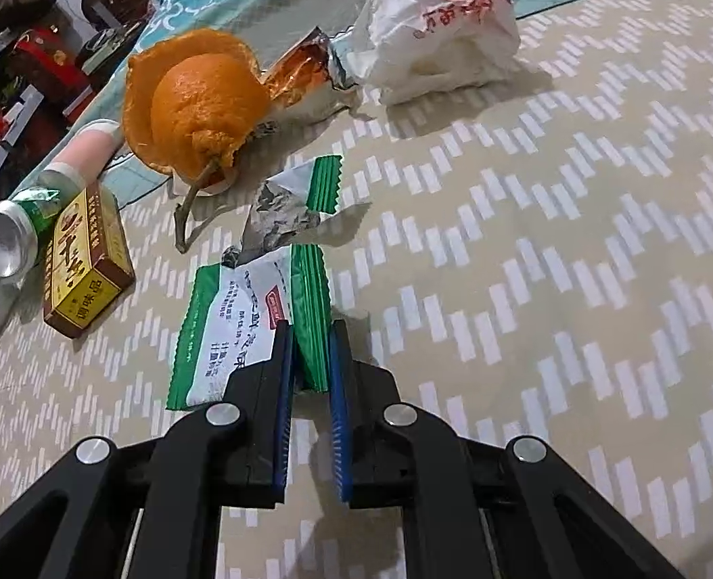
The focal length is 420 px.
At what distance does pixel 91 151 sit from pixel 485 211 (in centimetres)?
34.3

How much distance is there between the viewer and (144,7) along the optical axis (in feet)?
5.152

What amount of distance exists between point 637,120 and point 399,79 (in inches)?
4.12

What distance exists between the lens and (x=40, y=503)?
47mm

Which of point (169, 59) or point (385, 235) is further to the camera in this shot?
point (169, 59)

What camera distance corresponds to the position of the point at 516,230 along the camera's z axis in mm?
132

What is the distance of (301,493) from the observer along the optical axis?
11.8cm

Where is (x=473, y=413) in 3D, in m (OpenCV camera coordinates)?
(0.033, 0.035, 0.111)

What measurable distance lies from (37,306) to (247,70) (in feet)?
0.777

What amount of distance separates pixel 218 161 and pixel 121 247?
3.60 inches

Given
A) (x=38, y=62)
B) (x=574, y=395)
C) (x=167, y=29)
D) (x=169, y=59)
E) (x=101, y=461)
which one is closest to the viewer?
(x=101, y=461)

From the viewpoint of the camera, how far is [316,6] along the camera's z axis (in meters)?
0.334

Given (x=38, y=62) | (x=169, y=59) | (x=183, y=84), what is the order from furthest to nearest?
(x=38, y=62)
(x=169, y=59)
(x=183, y=84)

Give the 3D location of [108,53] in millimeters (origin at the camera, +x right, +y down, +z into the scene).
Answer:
(-1134, -1070, 1446)

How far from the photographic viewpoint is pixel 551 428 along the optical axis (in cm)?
9.9

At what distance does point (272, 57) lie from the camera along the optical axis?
30.2 cm

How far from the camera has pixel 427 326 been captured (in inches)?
5.11

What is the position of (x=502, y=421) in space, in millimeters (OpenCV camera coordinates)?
(40, 37, 106)

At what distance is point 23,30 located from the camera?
4.150 ft

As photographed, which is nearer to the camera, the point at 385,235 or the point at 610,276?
the point at 610,276

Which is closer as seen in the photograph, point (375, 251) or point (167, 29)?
point (375, 251)

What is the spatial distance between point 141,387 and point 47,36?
2.296m
